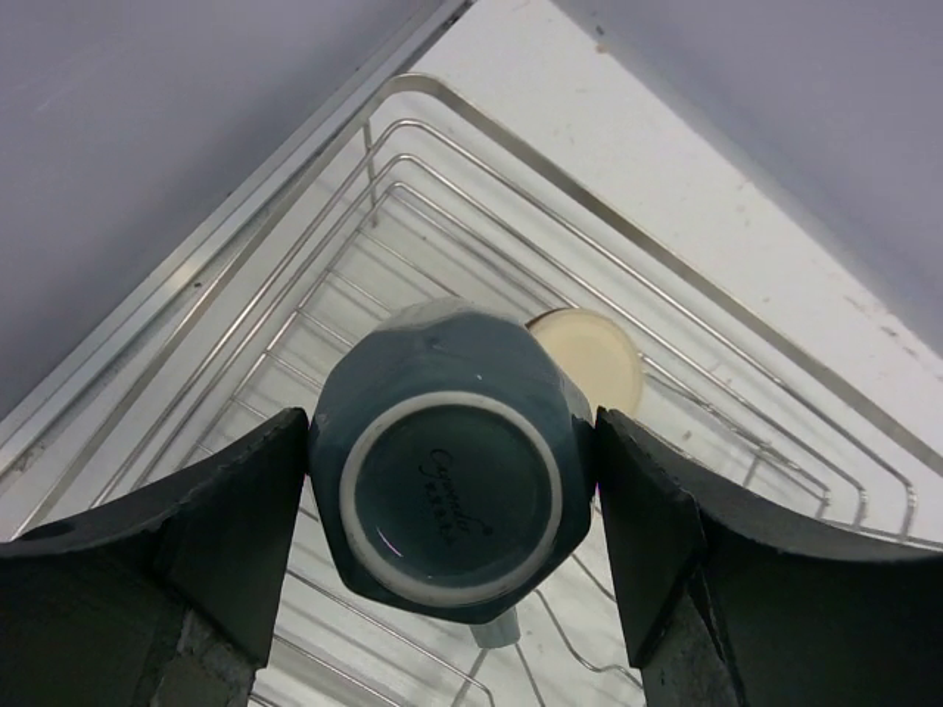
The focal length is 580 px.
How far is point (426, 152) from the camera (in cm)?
38.7
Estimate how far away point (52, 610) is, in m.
0.06
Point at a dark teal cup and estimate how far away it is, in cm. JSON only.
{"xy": [442, 486], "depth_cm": 12.0}
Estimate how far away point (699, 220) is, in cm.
43.8
